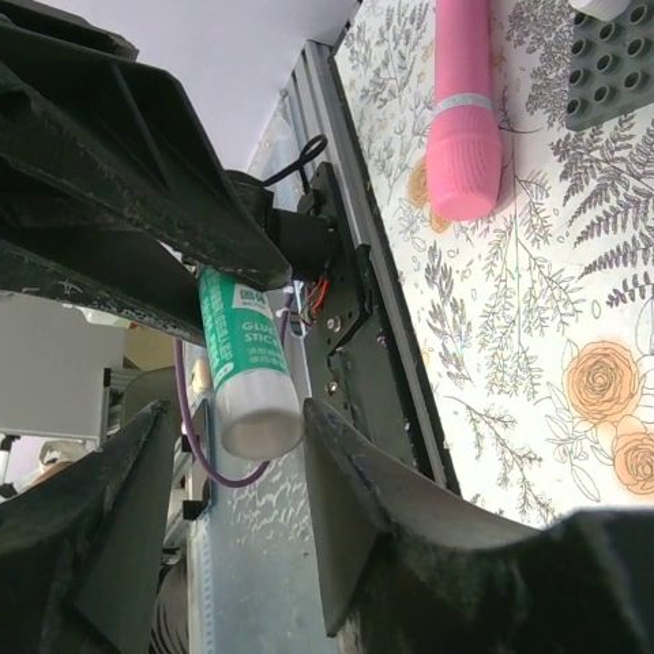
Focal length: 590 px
The pink cylinder lies ahead of the gripper tips, along the gripper axis, by 21.7 cm.
The left/right gap between the gripper fingers and the pink cylinder measures 12.9 cm right.
